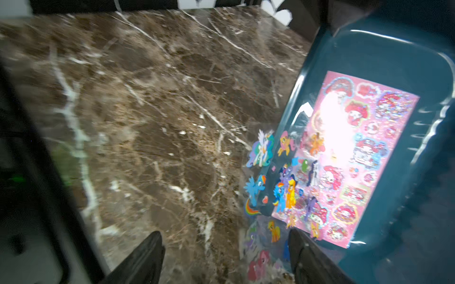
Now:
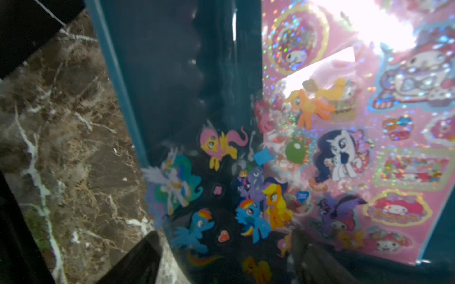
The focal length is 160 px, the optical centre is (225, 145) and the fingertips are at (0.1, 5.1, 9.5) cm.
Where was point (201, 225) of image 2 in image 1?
[259, 185]
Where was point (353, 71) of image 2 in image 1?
[340, 141]
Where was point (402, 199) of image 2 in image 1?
[349, 208]
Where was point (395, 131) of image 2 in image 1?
[352, 173]
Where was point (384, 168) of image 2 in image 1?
[345, 190]
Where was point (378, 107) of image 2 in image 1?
[348, 161]
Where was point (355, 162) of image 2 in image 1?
[334, 183]
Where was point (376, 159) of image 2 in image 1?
[343, 184]
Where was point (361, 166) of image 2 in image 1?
[336, 186]
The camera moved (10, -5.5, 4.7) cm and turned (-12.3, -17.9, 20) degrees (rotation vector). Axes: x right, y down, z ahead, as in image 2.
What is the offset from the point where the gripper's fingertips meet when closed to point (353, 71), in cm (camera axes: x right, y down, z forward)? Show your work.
Match in image 1: (340, 141)
Lens distortion: small
With the camera's turn undone = (340, 141) rotated by (12.3, 17.9, -20) degrees = (434, 29)
Shift in x = 434 − 353 = 81 px
Pixels from centre = 434 − 225 = 209 px
Depth = (focal length × move right − pixels from centre × move ahead) / shift = (160 × 10 − 209 × 4.7) / 81 = (1600 − 982.3) / 81 = 617.7 / 81 = 7.6 cm
Right of the camera ≈ 6.2 cm
Down from the camera ≈ -3.3 cm
Offset = (right, down, depth) − fingertips = (6.2, -3.3, 7.6) − (0.1, 5.1, 9.5) = (6.1, -8.4, -1.9) cm
Between the fingers? no
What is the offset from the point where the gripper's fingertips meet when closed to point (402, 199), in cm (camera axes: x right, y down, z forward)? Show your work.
Match in image 1: (349, 208)
Lens distortion: small
With the camera's turn undone = (349, 208) rotated by (12.3, 17.9, -20) degrees = (466, 116)
Shift in y = 116 − 199 = -83 px
Pixels from centre = 116 − 145 = -29 px
Depth = (focal length × move down − pixels from centre × move ahead) / shift = (160 × (-5.5) − (-29) × 4.7) / (-83) = (-880 − (-136.3)) / (-83) = -743.7 / (-83) = 9.0 cm
Right of the camera ≈ 10.0 cm
Down from the camera ≈ 2.8 cm
Offset = (right, down, depth) − fingertips = (10.0, 2.8, 9.0) − (0.1, 5.1, 9.5) = (9.9, -2.3, -0.5) cm
Between the fingers? no
